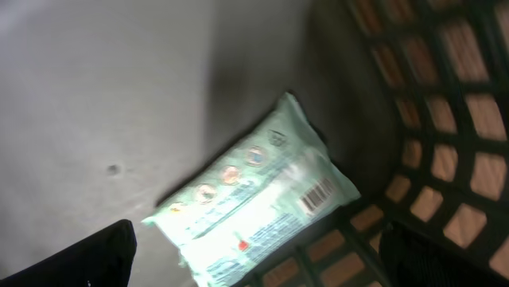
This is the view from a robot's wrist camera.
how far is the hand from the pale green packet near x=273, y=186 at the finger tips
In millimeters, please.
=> 65 mm
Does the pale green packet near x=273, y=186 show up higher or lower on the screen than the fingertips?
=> higher
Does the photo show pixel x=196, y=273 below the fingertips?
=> yes
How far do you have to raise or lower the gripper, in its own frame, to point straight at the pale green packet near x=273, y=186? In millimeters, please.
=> 21 mm down
